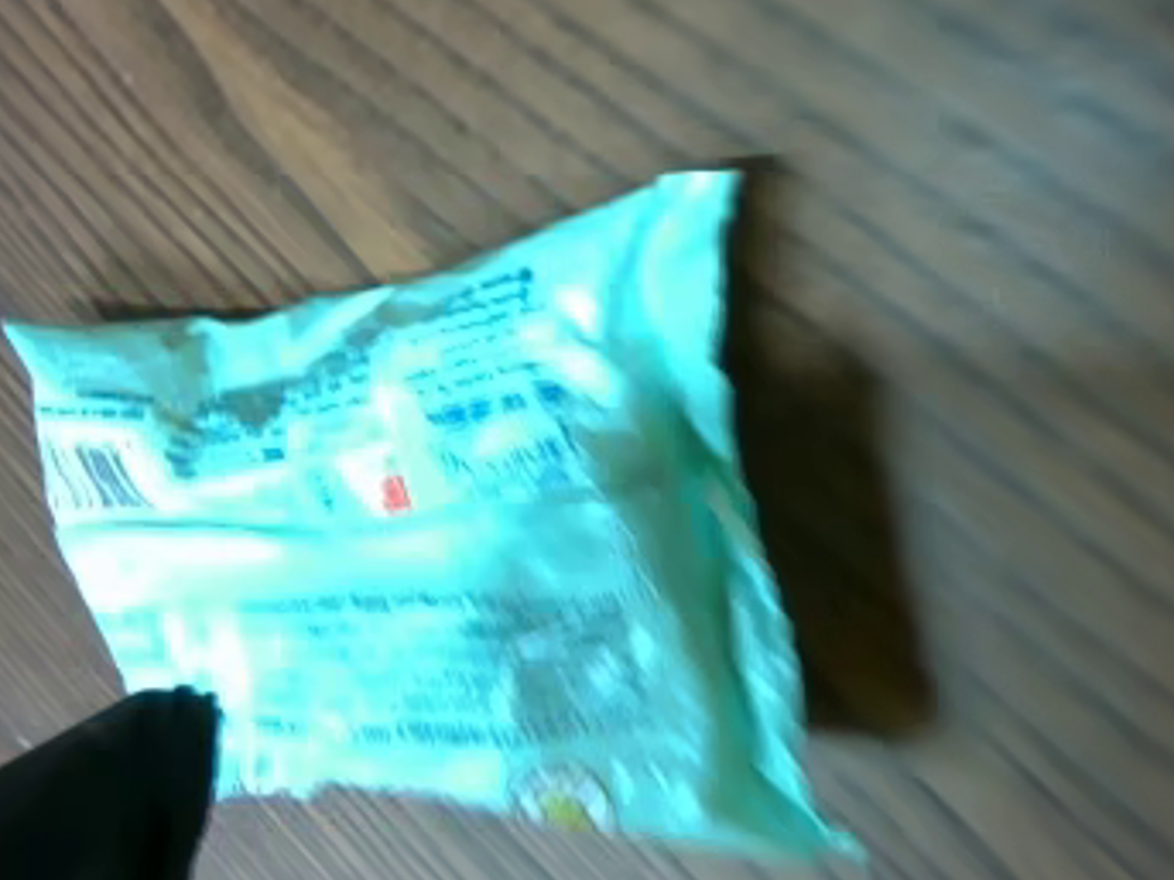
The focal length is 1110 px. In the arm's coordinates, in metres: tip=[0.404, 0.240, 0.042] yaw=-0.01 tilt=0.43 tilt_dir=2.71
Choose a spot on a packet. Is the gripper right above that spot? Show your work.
Packet: pixel (402, 508)
Going straight down, the gripper lands at: (864, 534)
Gap right in the image ≈ -0.058 m
Gap up in the image ≈ 0.000 m
Image right, in the arm's axes = (cos(yaw), sin(yaw)) = (cos(-0.01), sin(-0.01)) = (1.000, -0.010)
Image up, in the arm's axes = (-sin(yaw), cos(yaw)) = (0.010, 1.000)
Move = gap right × image right + gap up × image up = -0.058 × (1.000, -0.010) + 0.000 × (0.010, 1.000) = (-0.058, 0.001) m
Goal = tip + move = (0.404, 0.240) + (-0.058, 0.001) = (0.346, 0.241) m
Distance to move = √((-0.058)² + 0.001²) = 0.058 m
Lined up (within 0.02 m)? 0.058 ≥ 0.02, so no
